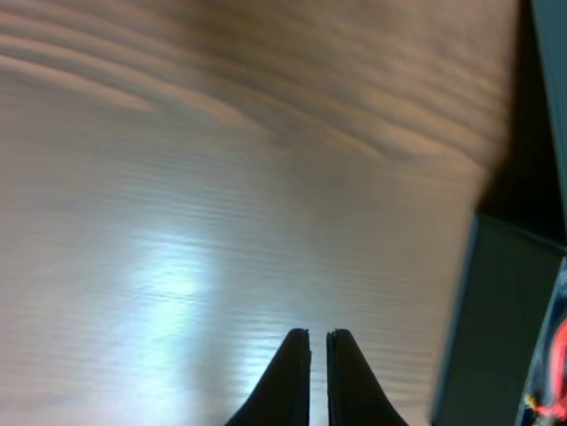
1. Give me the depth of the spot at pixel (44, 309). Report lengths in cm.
Maybe 23.6 cm.
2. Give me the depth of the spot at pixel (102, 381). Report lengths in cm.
Maybe 25.1 cm.
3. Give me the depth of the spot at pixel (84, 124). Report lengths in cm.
Maybe 21.6 cm.
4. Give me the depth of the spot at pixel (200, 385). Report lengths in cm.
Maybe 26.2 cm.
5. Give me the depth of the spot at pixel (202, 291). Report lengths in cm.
Maybe 24.6 cm.
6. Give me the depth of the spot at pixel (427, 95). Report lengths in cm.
Maybe 23.7 cm.
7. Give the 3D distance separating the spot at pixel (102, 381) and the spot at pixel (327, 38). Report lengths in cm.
I get 25.1 cm.
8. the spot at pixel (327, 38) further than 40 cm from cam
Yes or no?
No.
